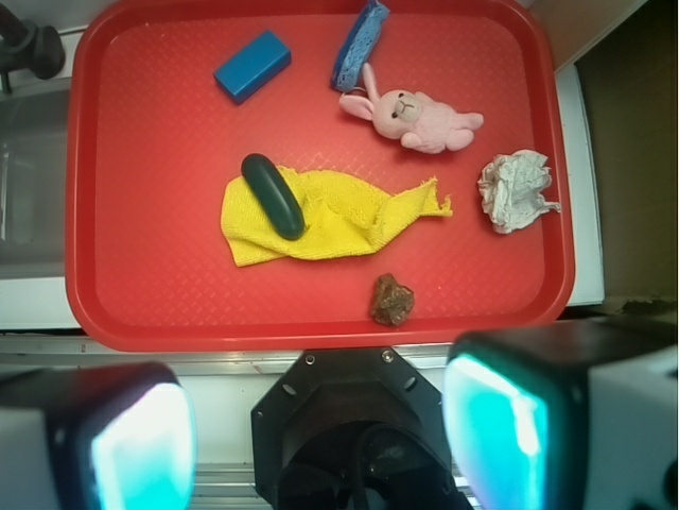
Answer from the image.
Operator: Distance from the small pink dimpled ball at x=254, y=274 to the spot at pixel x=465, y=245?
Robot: I can't find the small pink dimpled ball in this picture.
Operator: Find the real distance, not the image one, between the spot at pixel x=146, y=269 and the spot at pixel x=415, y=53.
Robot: approx. 317 millimetres
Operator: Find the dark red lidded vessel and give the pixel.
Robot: I can't spot any dark red lidded vessel.
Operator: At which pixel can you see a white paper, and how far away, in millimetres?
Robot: x=517, y=190, 291 millimetres
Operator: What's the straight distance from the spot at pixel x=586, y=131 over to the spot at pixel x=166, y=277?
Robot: approx. 413 millimetres
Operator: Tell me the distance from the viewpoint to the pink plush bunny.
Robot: approx. 290 millimetres
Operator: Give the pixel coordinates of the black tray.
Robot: I can't spot any black tray.
